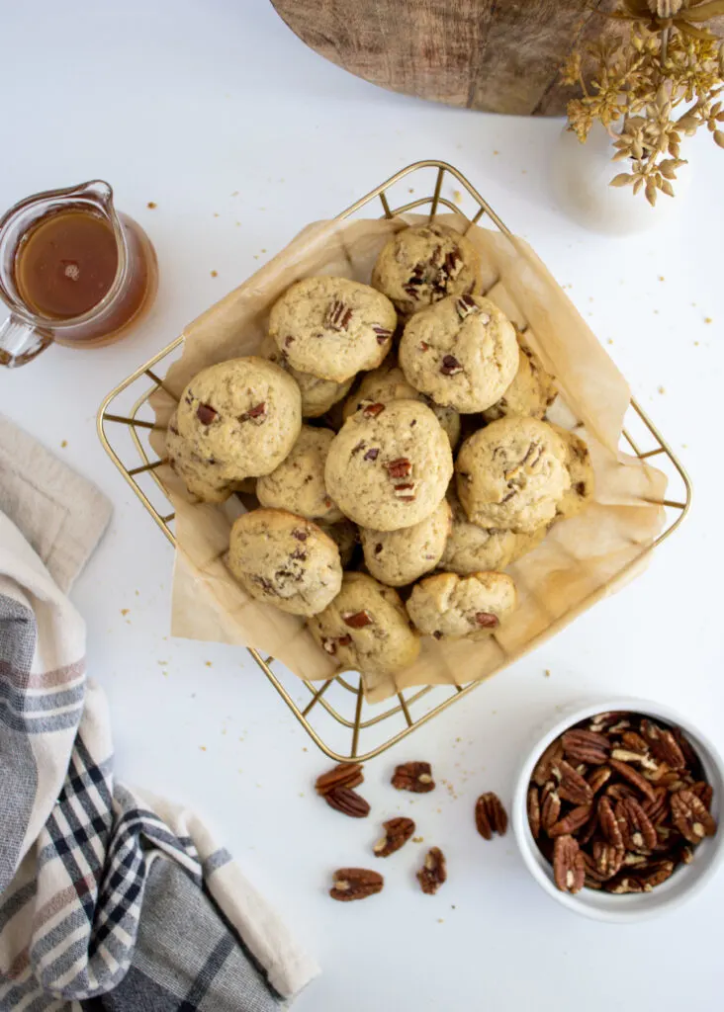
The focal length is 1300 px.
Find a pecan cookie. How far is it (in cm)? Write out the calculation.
Pixel: (389, 465)
Edges: (352, 519), (428, 408)
Size in the image = √((428 − 352)² + (519 − 408)²) = 135 px
Physical size ≈ 6.3 cm
Distance from the camera = focal length × physical size / size in the image = 1300 × 6.3 / 135 = 60.7 cm
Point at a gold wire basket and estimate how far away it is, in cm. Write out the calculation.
Pixel: (344, 694)
Edges: (320, 747), (397, 172)
Size in the image = √((397 − 320)² + (747 − 172)²) = 580 px
Physical size ≈ 31.7 cm
Distance from the camera = focal length × physical size / size in the image = 1300 × 31.7 / 580 = 71.1 cm
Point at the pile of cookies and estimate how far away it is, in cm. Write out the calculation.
Pixel: (383, 455)
Edges: (368, 670), (404, 229)
Size in the image = √((404 − 368)² + (670 − 229)²) = 442 px
Physical size ≈ 21.2 cm
Distance from the camera = focal length × physical size / size in the image = 1300 × 21.2 / 442 = 62.4 cm
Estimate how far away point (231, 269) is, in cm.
71.1
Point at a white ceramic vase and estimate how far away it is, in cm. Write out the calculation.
Pixel: (596, 191)
Edges: (553, 158), (667, 219)
Size in the image = √((667 − 553)² + (219 − 158)²) = 129 px
Physical size ≈ 6.8 cm
Distance from the camera = focal length × physical size / size in the image = 1300 × 6.8 / 129 = 68.5 cm
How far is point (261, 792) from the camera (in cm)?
72.2
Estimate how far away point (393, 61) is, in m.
0.685
